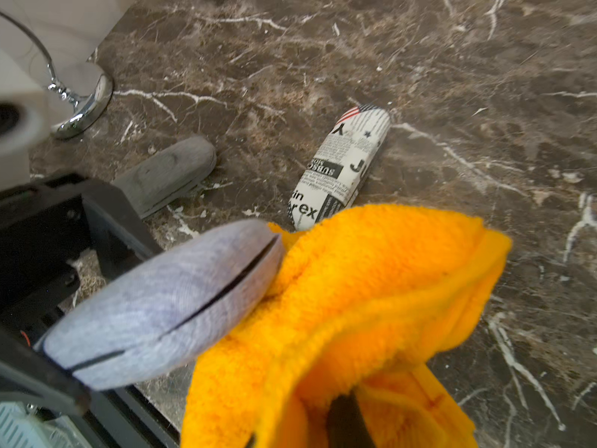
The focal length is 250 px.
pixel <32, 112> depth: 0.107 m.
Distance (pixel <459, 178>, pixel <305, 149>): 0.181 m.
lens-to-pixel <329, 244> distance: 0.086 m.
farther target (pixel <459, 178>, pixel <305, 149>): Pixel <305, 149>.
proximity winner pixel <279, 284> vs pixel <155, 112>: Pixel <279, 284>.
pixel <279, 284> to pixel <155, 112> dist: 0.446 m.
